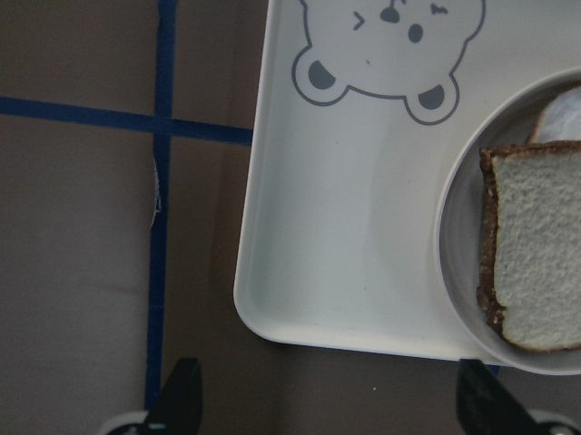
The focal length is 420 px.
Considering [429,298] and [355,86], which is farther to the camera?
[429,298]

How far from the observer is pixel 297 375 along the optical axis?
0.959 ft

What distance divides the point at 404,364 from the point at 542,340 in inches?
3.52

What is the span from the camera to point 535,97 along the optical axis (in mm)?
255

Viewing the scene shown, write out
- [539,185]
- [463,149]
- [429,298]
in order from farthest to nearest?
[429,298], [463,149], [539,185]

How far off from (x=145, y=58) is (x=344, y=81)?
11.7 centimetres

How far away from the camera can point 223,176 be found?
259 mm

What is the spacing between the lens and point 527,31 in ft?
0.84

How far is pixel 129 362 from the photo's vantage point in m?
0.28

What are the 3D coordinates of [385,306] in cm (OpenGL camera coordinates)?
(6.3, -6.0, -28.6)

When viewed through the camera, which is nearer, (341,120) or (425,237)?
(341,120)

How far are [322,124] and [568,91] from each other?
0.487 feet

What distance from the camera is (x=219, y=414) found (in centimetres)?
29.3

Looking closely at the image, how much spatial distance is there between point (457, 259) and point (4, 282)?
0.29 meters

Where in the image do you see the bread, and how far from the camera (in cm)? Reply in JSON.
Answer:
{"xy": [536, 245], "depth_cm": 25.0}

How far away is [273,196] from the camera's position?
263 millimetres

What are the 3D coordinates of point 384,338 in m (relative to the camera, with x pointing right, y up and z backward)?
(0.063, -0.082, -0.288)

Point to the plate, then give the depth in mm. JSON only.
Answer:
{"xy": [457, 245], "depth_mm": 278}

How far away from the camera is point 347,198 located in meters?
0.27
